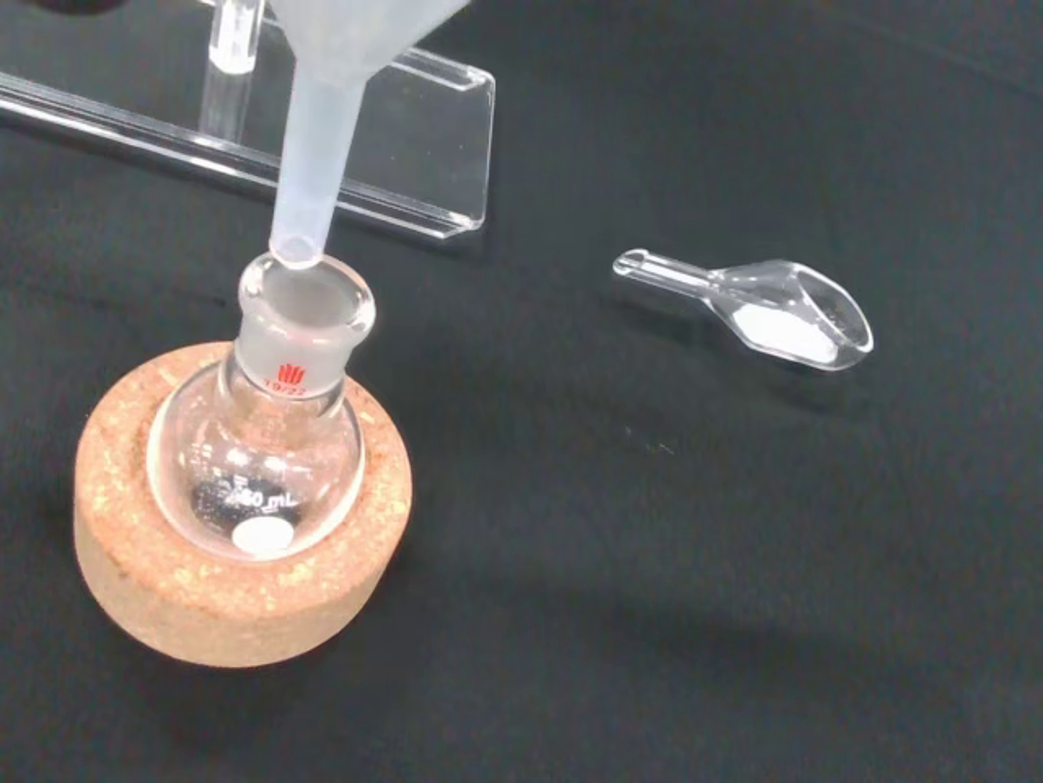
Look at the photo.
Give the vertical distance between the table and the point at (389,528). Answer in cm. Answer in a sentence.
It's 3.0cm up.

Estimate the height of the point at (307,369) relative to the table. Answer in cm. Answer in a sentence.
It's 8.1cm up.

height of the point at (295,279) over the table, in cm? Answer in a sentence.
It's 9.2cm up.

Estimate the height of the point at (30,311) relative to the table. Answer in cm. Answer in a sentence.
It's 0.0cm up.

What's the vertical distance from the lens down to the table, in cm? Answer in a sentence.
It's 23.9cm up.

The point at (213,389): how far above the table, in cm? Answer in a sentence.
It's 5.5cm up.

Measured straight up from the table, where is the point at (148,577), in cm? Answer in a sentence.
It's 3.0cm up.

